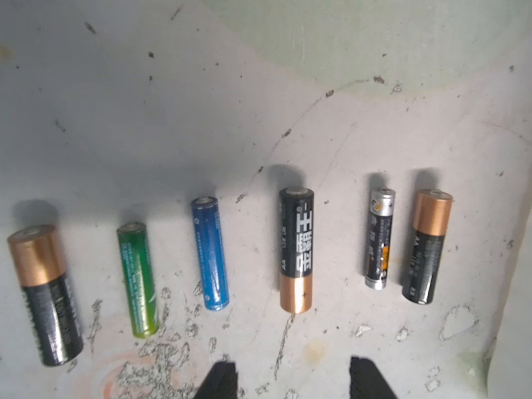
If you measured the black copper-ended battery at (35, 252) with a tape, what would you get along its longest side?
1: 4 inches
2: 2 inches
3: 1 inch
2
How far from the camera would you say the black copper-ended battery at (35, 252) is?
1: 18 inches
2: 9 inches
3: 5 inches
3
